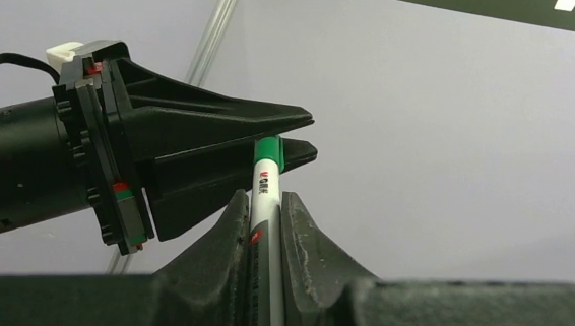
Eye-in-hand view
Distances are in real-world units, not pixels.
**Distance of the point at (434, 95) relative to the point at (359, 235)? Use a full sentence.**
A straight line from the point at (359, 235) to the point at (434, 95) would be 27.7 cm long.

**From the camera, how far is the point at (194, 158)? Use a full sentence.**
The point at (194, 158) is at a depth of 19.0 cm.

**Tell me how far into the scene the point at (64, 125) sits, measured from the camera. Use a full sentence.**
The scene depth at the point at (64, 125) is 17.0 cm.

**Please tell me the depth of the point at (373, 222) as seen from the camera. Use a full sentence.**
In this image, the depth of the point at (373, 222) is roughly 77.4 cm.

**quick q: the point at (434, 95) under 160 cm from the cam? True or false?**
True

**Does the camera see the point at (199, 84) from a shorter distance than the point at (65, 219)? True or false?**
False

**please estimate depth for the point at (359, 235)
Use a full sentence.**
Looking through the camera, the point at (359, 235) is about 77.9 cm away.

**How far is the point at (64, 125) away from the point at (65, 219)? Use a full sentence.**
Taking depth into account, the point at (64, 125) and the point at (65, 219) are 69.6 cm apart.

